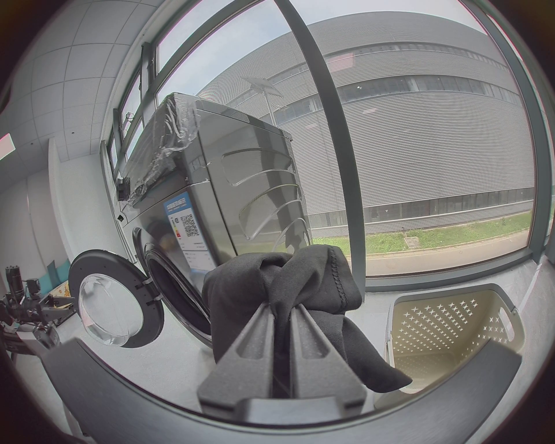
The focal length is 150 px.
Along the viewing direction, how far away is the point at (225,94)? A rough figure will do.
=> 74cm
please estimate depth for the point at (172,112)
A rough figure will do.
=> 12cm
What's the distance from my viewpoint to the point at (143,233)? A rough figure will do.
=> 28cm
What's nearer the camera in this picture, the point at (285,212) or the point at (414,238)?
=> the point at (285,212)
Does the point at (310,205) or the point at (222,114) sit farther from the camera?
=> the point at (310,205)
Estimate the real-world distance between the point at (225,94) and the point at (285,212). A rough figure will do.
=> 94cm
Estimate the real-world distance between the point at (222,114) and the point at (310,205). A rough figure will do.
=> 63cm
